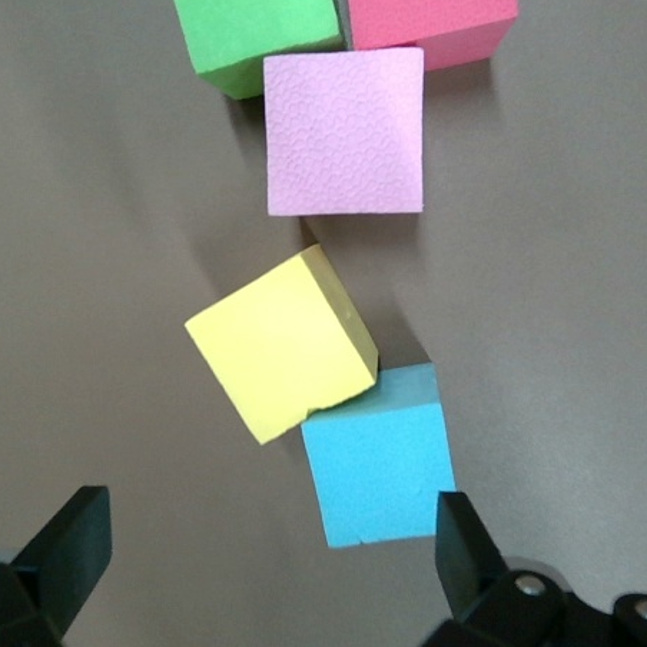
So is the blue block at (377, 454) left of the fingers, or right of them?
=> right
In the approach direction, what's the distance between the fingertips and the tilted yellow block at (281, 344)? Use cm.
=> 7 cm
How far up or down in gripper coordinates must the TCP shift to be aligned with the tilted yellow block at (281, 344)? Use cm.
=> up 4 cm
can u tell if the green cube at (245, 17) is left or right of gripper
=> left
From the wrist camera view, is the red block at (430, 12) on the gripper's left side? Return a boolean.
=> false
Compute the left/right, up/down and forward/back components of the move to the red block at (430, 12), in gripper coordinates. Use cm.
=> right 5 cm, up 17 cm, forward 5 cm
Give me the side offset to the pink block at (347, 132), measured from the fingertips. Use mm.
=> right 24 mm
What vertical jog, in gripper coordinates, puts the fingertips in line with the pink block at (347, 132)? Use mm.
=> up 125 mm
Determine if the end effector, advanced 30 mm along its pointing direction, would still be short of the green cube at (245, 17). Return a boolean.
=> true
